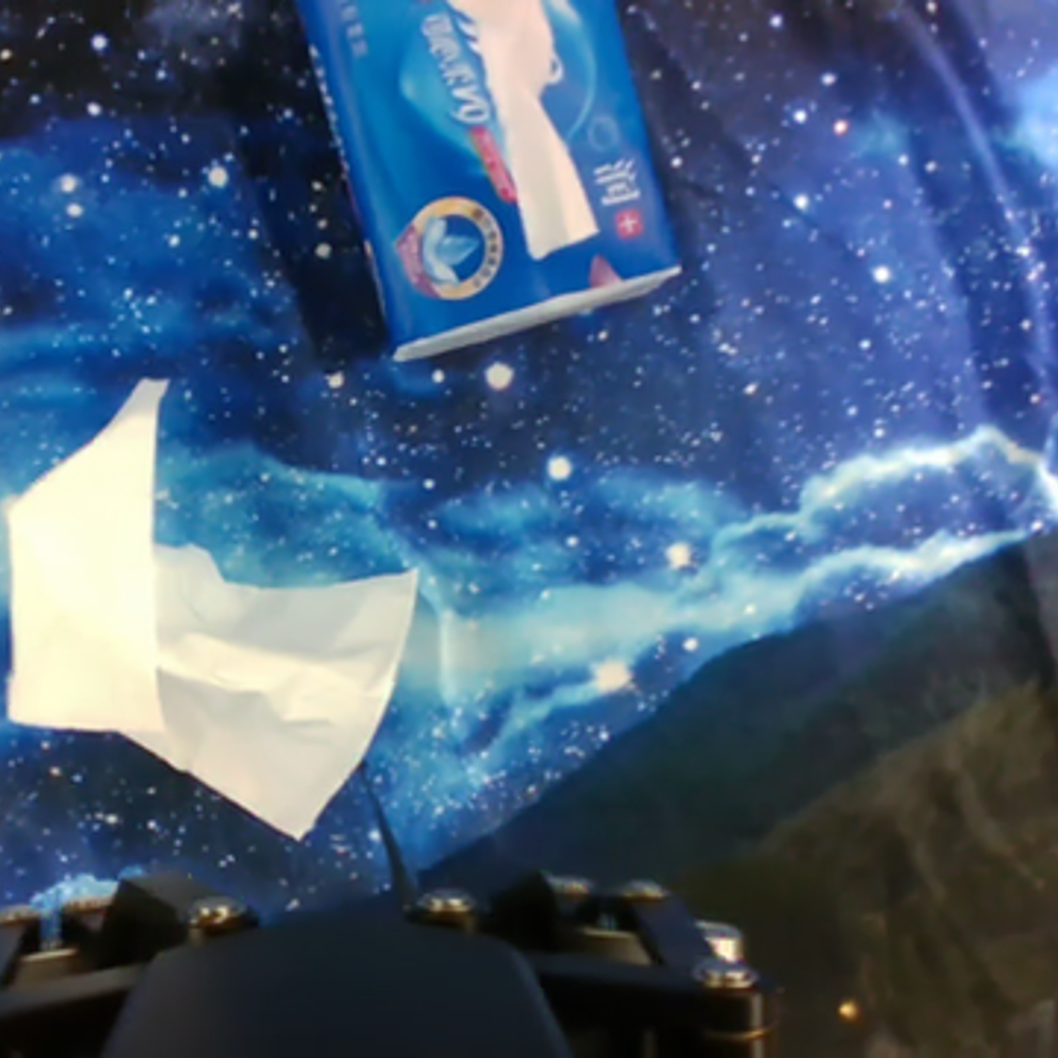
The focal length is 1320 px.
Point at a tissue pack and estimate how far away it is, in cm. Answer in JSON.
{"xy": [477, 86], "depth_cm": 40.9}
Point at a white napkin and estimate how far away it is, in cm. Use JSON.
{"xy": [233, 674], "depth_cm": 46.8}
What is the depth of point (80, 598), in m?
0.46
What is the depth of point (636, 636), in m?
0.47
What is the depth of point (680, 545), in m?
0.47
